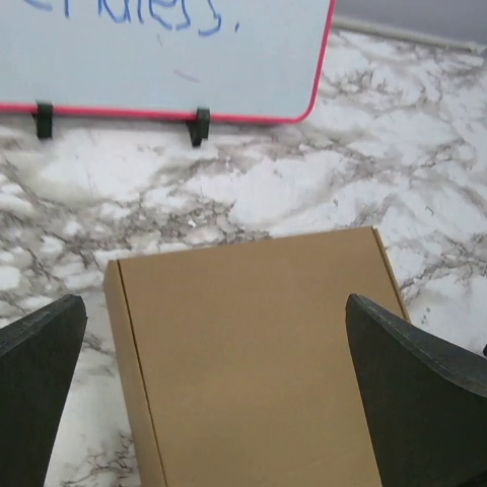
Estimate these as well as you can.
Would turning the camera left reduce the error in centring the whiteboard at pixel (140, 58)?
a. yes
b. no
a.
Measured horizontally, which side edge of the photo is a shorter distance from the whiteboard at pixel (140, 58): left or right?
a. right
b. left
b.
